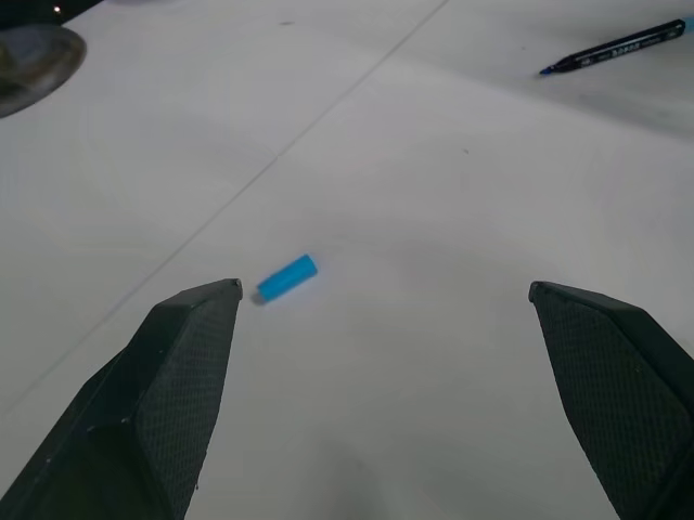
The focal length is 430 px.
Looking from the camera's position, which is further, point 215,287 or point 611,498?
point 215,287

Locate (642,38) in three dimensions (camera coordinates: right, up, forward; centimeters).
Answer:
(20.0, 15.1, 28.6)

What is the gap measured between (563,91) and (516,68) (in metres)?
0.040

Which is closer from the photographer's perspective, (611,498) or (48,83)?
(611,498)

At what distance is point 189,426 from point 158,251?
216 millimetres

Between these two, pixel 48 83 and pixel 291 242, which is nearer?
pixel 291 242

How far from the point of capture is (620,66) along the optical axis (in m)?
0.283

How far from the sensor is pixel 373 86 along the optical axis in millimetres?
321

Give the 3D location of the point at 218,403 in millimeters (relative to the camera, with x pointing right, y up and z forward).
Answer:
(-26, -29, 85)

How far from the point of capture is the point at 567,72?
11.39 inches

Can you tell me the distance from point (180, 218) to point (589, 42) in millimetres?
311

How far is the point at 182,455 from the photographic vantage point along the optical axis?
0.222 feet

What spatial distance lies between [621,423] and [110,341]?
24.1 centimetres

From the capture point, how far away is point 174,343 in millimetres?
66

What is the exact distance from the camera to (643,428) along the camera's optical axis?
0.211 ft

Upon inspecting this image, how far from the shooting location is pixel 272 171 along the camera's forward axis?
0.942 ft

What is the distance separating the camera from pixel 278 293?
0.738 ft

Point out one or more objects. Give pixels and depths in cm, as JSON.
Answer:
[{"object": "marker", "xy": [613, 49], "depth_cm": 28.6}, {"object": "cap", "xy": [287, 278], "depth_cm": 22.5}]
